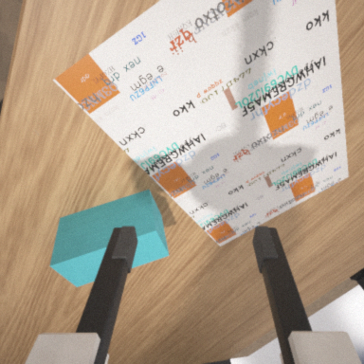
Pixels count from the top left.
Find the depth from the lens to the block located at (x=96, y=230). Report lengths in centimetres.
24.2cm.
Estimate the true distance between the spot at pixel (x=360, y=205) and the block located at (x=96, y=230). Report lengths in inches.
16.1in.
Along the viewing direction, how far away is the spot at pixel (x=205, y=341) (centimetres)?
66.7cm.
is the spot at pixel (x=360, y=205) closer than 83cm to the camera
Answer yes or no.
Yes.
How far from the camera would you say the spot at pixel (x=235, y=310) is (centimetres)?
56.5cm.
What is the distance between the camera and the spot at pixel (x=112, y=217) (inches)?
9.8in.
